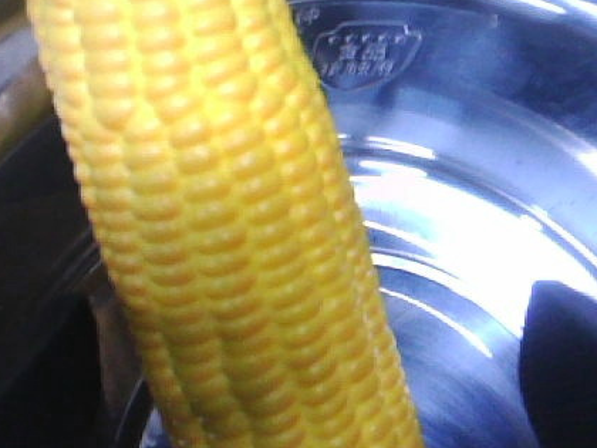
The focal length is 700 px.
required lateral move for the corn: left
